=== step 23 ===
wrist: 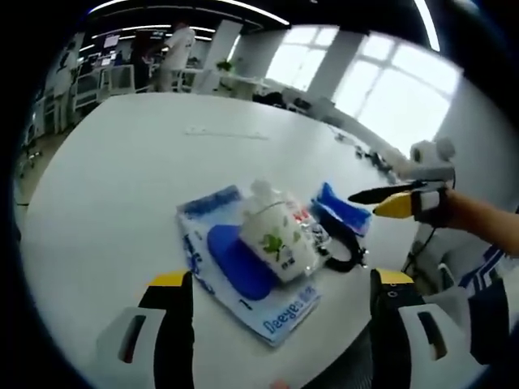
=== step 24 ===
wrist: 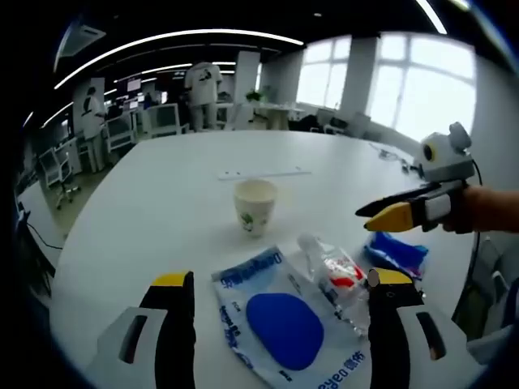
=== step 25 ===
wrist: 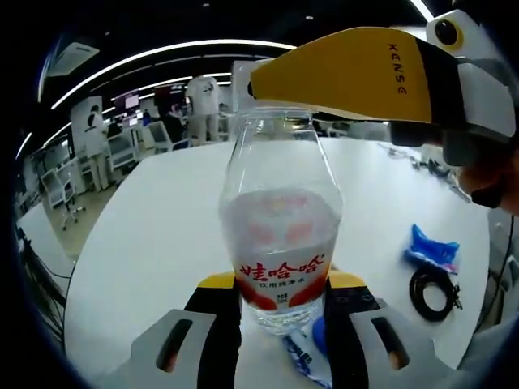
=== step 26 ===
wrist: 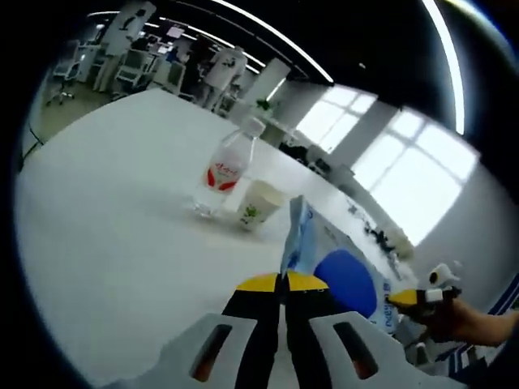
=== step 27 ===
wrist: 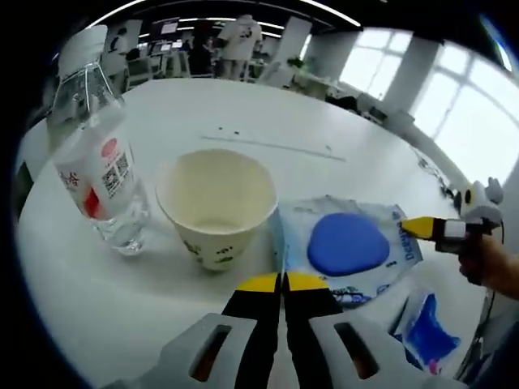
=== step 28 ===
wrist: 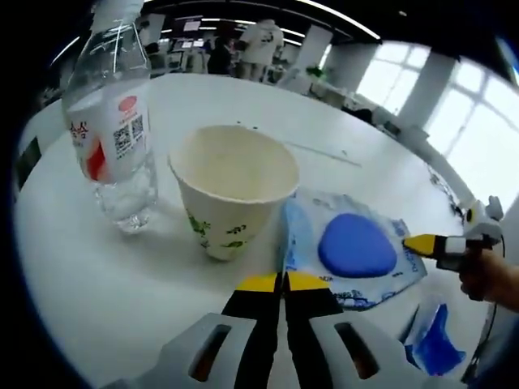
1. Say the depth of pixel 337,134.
43.1 cm or so.
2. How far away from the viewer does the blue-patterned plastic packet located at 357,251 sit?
The depth is 15.3 cm.
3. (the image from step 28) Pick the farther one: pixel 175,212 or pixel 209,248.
Looks like pixel 175,212.
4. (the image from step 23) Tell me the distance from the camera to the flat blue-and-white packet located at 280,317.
It's about 16.0 cm away.
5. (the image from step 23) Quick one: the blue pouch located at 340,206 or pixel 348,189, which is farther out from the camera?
Pixel 348,189, by depth.
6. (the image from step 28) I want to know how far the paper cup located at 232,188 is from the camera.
I'd say 12.6 cm.
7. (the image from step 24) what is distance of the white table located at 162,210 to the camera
It's 30.9 cm away.
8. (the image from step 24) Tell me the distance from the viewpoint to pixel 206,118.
It's 235.0 cm away.
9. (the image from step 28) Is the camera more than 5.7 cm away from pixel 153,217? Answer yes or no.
Yes.
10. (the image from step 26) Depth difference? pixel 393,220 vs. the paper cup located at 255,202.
It's 175.3 cm farther away.
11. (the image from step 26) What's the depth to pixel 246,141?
Roughly 22.6 cm.
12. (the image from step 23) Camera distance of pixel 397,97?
Maybe 163.4 cm.
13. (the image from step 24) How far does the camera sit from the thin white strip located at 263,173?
About 50.1 cm from the camera.
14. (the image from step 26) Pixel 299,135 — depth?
415.2 cm from the camera.
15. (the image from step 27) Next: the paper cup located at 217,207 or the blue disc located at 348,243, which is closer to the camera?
The paper cup is closest.
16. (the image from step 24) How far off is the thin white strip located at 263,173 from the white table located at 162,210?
About 29.8 cm.
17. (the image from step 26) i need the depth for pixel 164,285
Pixel 164,285 sits about 14.9 cm away.
